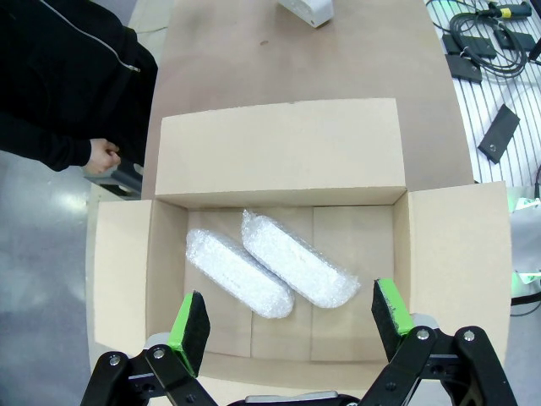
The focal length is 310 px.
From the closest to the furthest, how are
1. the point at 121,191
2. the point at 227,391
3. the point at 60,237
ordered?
the point at 227,391
the point at 121,191
the point at 60,237

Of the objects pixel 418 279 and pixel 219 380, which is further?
pixel 219 380

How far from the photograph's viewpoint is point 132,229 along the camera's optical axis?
42.3 cm

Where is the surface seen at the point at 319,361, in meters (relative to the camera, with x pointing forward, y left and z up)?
(0.429, -0.078, -0.241)

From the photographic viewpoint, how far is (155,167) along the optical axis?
1.817ft

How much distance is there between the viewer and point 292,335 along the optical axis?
44.6 centimetres

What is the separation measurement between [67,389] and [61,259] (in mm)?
936

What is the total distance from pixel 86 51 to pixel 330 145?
0.54m

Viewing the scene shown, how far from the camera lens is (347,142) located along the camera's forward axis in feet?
1.23

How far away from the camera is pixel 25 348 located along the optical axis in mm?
1649

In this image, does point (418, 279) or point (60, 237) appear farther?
point (60, 237)

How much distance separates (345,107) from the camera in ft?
1.25

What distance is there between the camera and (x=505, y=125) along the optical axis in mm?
543

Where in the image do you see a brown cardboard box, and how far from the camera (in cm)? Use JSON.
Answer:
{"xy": [280, 156], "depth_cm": 39.0}

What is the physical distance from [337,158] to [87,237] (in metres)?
1.79

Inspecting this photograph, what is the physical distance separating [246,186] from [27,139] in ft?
1.60

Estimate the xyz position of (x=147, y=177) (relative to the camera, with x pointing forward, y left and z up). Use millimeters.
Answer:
(555, 235, 55)

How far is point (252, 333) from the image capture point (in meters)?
0.46
